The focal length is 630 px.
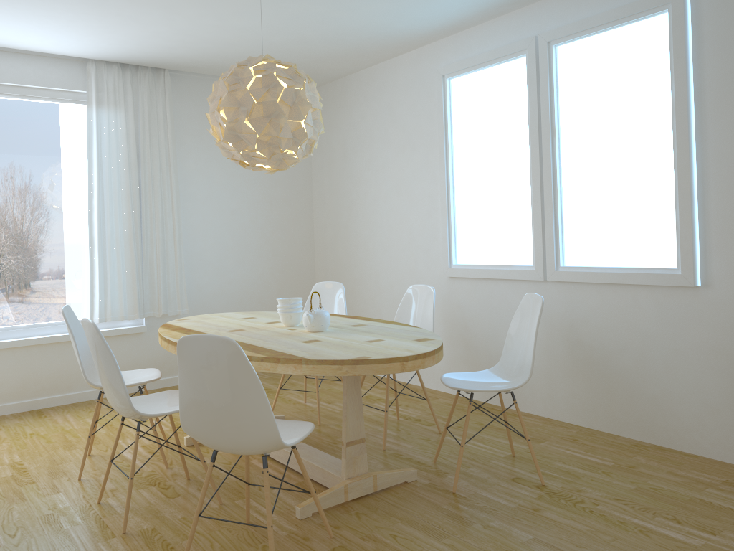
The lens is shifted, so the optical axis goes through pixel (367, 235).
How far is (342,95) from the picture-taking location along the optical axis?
5896mm

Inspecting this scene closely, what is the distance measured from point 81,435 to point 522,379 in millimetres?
2863

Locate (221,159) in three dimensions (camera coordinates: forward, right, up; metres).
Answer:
(5.77, -1.32, 0.69)

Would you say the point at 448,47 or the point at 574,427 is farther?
the point at 448,47

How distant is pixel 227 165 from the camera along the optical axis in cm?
580

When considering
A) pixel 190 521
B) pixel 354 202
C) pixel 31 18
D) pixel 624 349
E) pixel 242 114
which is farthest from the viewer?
pixel 354 202

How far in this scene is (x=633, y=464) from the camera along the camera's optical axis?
3.27 metres

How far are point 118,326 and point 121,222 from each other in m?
0.86

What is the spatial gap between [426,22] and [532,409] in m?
2.74

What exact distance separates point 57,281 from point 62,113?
134 centimetres

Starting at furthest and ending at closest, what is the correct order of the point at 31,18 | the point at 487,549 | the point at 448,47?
the point at 448,47, the point at 31,18, the point at 487,549

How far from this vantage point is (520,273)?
4226 millimetres

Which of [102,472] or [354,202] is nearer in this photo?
[102,472]

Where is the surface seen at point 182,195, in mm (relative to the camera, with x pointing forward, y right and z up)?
(5541, -1612, 348)

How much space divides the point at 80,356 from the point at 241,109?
5.10 ft

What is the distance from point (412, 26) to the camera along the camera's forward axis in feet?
14.8

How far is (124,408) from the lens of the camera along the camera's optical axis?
2.76 m

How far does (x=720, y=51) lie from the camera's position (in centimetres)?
323

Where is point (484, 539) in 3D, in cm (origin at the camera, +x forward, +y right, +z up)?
(253, 47, -121)

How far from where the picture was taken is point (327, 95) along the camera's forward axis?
6.10 metres

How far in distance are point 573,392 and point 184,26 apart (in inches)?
139

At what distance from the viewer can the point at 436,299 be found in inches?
195

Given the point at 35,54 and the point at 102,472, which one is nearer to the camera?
the point at 102,472
